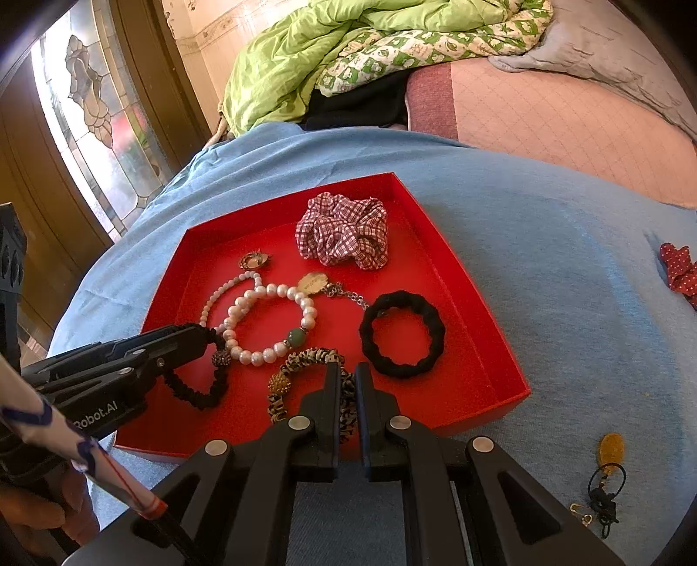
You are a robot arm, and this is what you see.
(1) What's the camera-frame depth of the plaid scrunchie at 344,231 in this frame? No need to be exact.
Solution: It's roughly 192 millimeters from the lens.
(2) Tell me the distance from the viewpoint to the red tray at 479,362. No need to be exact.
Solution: It's 143 millimeters away.
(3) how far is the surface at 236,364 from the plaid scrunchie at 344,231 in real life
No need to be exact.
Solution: 123 millimeters
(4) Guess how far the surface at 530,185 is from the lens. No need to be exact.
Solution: Estimated at 261 millimeters.
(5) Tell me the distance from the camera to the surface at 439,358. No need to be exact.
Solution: 151 millimeters.
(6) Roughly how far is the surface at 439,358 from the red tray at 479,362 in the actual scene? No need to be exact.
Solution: Roughly 26 millimeters in a straight line.
